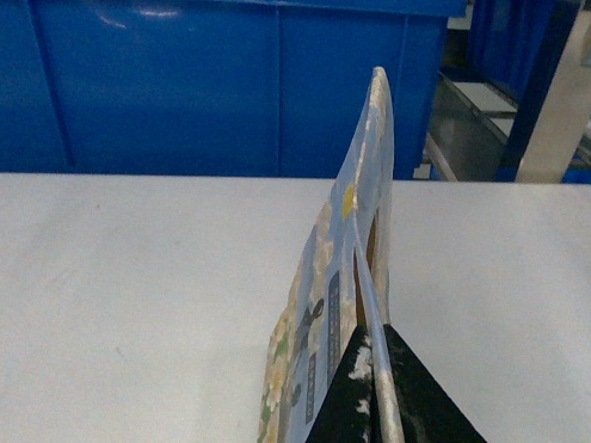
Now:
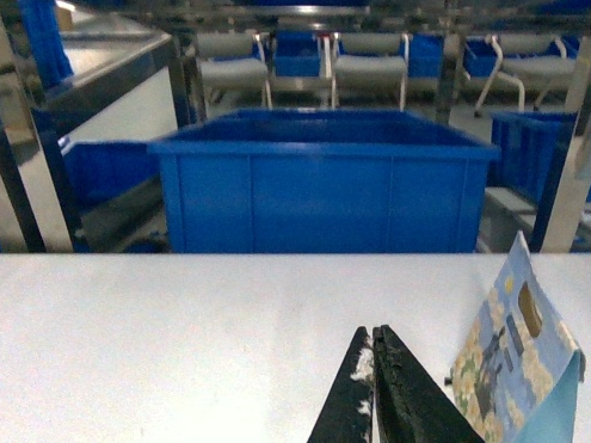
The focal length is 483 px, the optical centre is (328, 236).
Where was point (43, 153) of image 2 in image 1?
out of view
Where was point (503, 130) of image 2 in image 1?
[488, 2]
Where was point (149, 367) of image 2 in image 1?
out of view
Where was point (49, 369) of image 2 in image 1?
out of view
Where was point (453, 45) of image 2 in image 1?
out of view
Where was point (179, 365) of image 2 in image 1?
out of view
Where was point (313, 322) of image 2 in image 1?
[87, 306]
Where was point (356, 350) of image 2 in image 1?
on the gripper
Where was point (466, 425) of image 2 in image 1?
on the gripper
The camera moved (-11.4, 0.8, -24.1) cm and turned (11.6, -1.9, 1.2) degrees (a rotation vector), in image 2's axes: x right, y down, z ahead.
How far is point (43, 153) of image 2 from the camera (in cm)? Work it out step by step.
Same point in image 1: out of view, so can't triangulate
Depth by eye: about 56.2 cm
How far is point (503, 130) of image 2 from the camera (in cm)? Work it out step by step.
Same point in image 1: (488, 2)
Lens distortion: small
Without the rotation = (488, 2) rotated by (-11.6, 1.9, -1.2) degrees = (490, 108)
Parallax in y = 108 - 130 = -22 px
Pixels from centre = 108 - 236 = -128 px
Depth = (focal length * move down - pixels from centre * move ahead) / parallax = (483 * 0.8 - (-128) * (-24.1)) / (-22) = (386.4 - 3084.8) / (-22) = -2698.4 / (-22) = 122.7 cm
